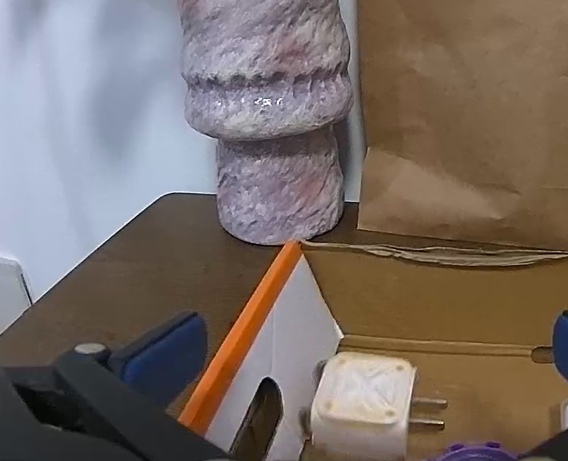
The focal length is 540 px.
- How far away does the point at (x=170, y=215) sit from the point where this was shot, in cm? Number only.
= 51.2
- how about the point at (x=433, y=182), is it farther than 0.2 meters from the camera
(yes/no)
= yes
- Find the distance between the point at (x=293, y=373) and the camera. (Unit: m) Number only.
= 0.251
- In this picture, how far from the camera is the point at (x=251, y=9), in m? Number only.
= 0.340
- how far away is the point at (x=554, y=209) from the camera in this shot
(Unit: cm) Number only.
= 36.3
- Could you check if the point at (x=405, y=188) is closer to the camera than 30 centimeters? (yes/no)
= no
